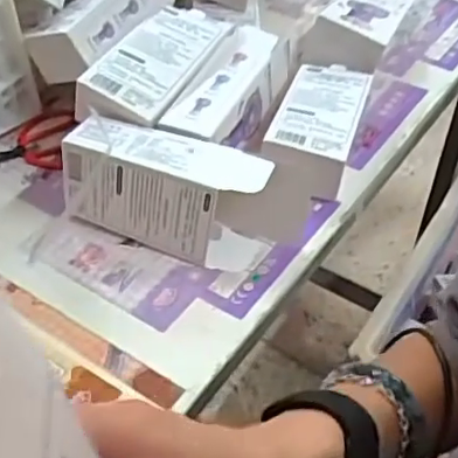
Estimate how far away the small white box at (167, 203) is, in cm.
61.8
